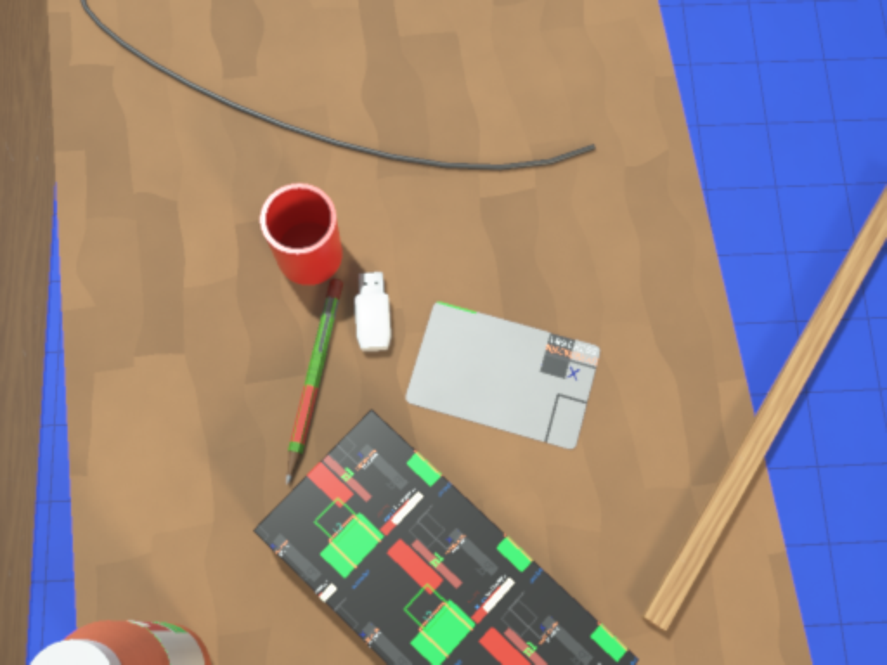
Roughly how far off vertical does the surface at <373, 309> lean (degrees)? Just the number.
90
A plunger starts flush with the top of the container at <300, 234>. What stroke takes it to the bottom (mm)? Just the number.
42
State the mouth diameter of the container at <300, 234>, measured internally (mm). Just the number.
31
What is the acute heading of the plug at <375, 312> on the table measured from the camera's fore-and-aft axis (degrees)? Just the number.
7
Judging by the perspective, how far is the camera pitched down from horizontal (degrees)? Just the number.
74
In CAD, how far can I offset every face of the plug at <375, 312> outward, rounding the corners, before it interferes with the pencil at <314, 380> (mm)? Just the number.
7
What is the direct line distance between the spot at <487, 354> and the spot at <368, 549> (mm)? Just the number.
118
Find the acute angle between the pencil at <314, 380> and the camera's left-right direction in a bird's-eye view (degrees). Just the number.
79
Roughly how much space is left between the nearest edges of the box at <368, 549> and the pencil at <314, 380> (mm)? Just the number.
9
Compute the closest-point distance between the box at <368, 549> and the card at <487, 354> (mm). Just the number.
19
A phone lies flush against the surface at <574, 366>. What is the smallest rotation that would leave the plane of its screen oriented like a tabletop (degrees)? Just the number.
0
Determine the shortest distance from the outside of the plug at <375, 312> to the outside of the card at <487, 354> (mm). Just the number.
15
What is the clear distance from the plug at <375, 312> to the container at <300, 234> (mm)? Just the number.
12
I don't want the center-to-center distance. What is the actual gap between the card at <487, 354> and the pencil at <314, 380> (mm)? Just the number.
43
